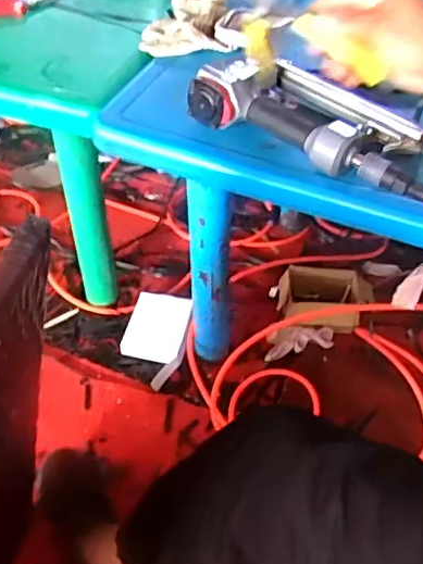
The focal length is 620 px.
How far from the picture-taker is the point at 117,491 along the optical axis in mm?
918

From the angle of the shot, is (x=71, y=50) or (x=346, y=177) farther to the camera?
(x=71, y=50)

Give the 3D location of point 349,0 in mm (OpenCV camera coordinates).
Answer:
(98, -200, 428)

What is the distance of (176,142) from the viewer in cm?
69.7

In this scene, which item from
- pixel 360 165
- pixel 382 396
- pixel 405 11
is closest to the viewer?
pixel 405 11

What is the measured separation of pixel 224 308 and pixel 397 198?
1.451 ft

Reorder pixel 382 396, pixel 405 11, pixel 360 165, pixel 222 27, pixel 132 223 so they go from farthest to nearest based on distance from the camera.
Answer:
pixel 132 223 → pixel 382 396 → pixel 222 27 → pixel 360 165 → pixel 405 11

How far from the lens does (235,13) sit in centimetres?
83.6

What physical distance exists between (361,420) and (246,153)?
54.8cm

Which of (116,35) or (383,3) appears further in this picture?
(116,35)

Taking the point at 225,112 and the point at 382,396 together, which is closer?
the point at 225,112

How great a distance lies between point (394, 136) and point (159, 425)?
0.589 metres

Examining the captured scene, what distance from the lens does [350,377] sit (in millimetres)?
1072

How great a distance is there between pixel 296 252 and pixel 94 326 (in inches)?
18.09

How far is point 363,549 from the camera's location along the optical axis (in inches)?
18.84

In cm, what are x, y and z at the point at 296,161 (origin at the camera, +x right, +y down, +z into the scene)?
(9.3, -13.3, 67.3)

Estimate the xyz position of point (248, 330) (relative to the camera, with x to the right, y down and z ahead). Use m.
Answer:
(0.066, 0.086, 1.101)

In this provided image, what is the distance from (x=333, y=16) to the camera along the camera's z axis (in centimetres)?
43.2

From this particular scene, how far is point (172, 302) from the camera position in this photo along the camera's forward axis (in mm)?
1149

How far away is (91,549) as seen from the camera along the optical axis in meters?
0.790

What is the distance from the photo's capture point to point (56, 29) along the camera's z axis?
0.897 meters

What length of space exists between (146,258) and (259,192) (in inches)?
23.67

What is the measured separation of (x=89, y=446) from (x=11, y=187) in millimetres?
681
